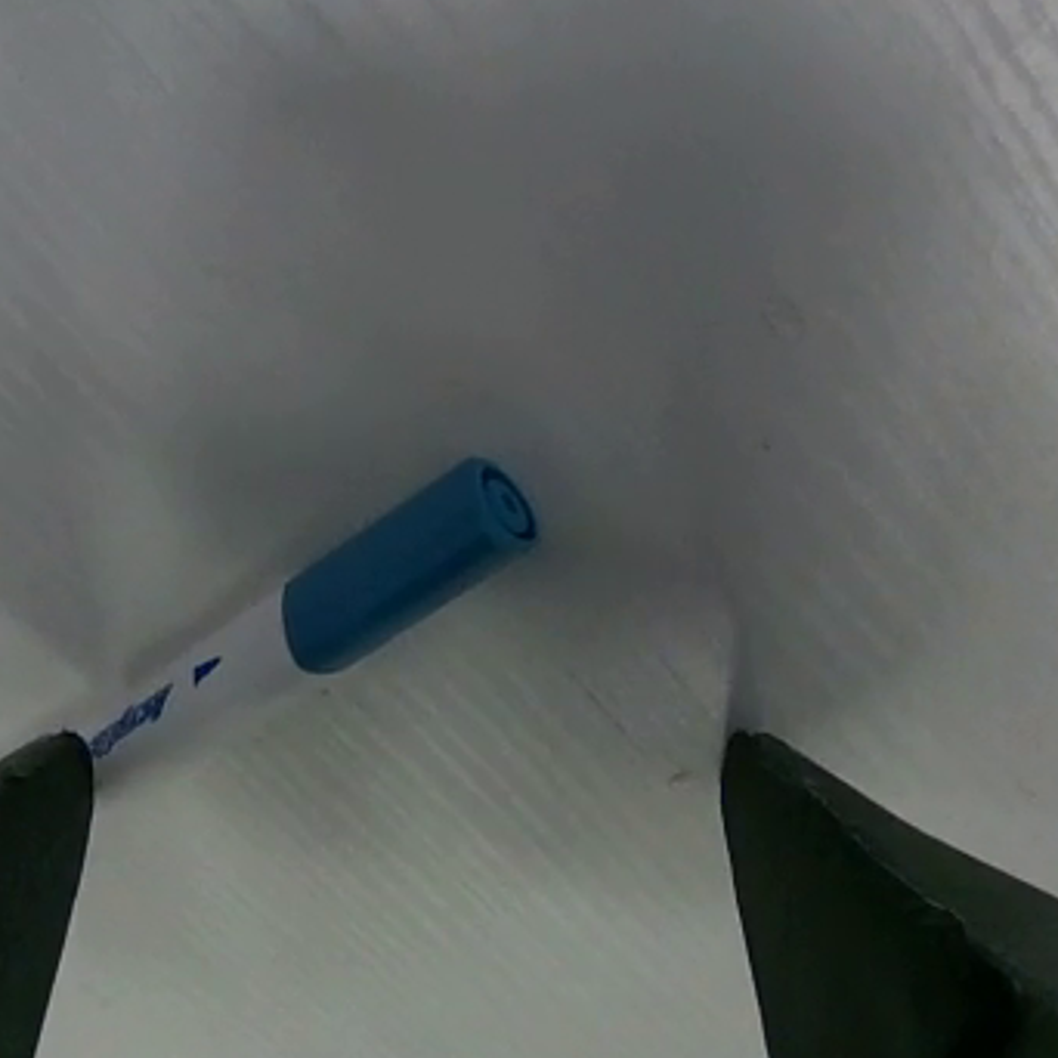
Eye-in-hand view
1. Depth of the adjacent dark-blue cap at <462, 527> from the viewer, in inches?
5.1
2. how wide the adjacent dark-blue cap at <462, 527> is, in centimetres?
1.2
